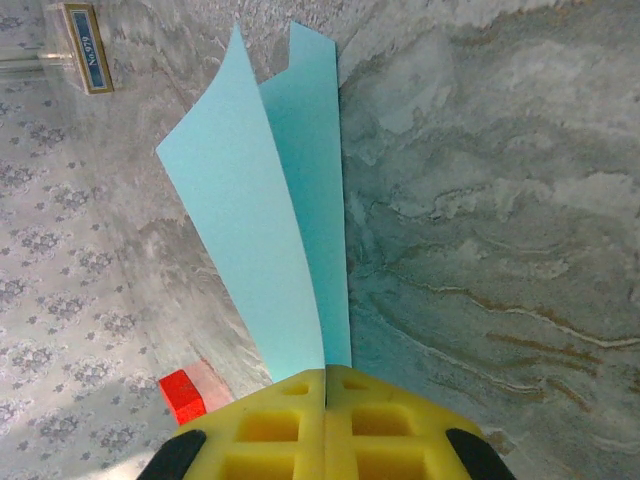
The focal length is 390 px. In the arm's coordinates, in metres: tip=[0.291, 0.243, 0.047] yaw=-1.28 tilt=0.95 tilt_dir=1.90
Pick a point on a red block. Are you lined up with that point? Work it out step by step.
Red block: at (185, 402)
Where the gripper would land if lowered vertically: (416, 334)
Gap right in the picture: about -0.270 m
Gap up in the picture: about -0.267 m
Picture right, in the arm's axes = (cos(yaw), sin(yaw)) = (cos(-1.28), sin(-1.28)) = (0.287, -0.958)
Picture up, in the arm's axes = (-sin(yaw), cos(yaw)) = (0.958, 0.287)
Move = gap right * picture right + gap up * picture up = -0.270 * (0.287, -0.958) + (-0.267) * (0.958, 0.287) = (-0.333, 0.182) m
New position = tip + move = (0.291, 0.243) + (-0.333, 0.182) = (-0.042, 0.425) m
Distance to move = sqrt((-0.333)^2 + 0.182^2) = 0.379 m
Lined up (within 0.02 m)? 0.379 >= 0.02, so no
